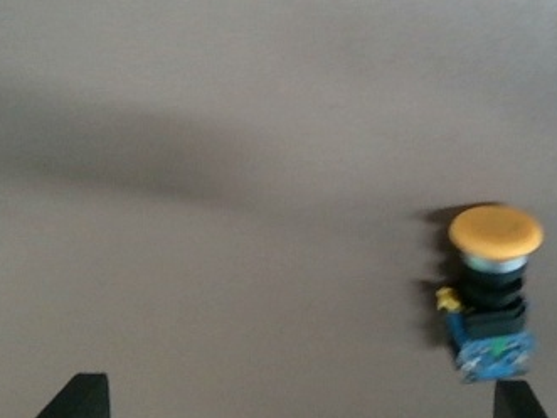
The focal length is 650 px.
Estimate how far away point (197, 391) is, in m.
0.316
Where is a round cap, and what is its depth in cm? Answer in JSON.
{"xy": [497, 233], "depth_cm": 28.2}
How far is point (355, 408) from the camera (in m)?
0.336
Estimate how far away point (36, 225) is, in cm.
27.2
